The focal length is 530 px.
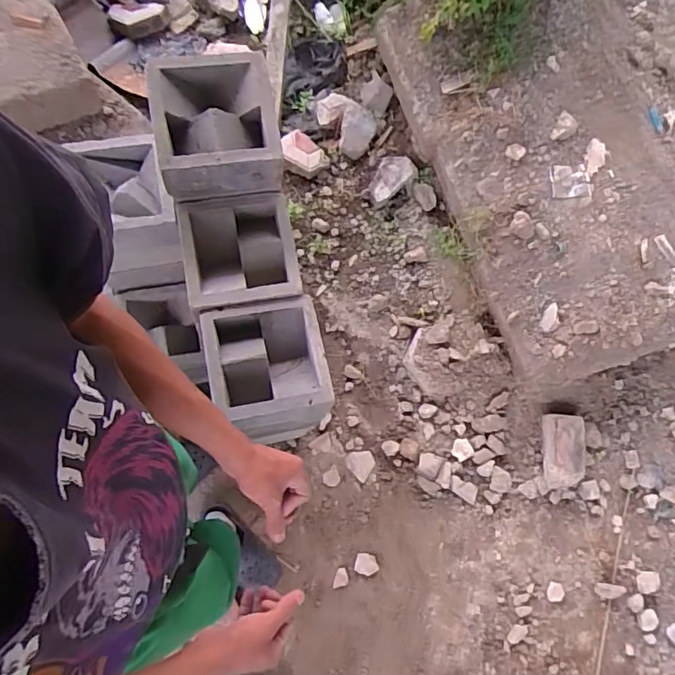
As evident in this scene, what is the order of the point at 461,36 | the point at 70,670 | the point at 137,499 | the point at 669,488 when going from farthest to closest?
the point at 669,488 → the point at 461,36 → the point at 137,499 → the point at 70,670

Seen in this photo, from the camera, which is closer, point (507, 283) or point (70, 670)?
point (70, 670)

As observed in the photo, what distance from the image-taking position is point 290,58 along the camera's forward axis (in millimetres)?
1754

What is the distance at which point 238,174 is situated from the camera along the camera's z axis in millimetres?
895

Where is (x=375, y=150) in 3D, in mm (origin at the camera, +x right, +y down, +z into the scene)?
(122, -596, 1693)

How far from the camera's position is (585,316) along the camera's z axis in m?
1.430

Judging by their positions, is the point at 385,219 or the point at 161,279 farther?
the point at 385,219

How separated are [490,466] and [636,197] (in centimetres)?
84.6

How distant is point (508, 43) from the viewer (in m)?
1.397

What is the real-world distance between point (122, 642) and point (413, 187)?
1496 mm

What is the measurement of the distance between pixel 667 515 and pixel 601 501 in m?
0.197

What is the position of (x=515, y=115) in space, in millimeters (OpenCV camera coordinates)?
(473, -592, 1413)

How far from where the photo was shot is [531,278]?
4.726 ft

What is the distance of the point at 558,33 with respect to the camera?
4.752 ft

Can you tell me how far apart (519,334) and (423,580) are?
2.414ft

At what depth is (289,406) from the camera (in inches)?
34.03

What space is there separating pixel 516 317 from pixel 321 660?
1.051 meters

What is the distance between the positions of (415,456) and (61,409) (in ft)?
4.454

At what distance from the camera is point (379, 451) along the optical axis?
1548 millimetres

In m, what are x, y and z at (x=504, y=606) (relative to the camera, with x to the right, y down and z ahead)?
(0.465, 0.746, 1.473)

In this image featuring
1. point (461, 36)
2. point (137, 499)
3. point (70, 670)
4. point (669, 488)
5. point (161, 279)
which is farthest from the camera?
point (669, 488)

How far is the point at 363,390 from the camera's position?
1.600 m

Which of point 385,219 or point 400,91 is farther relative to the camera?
point 385,219
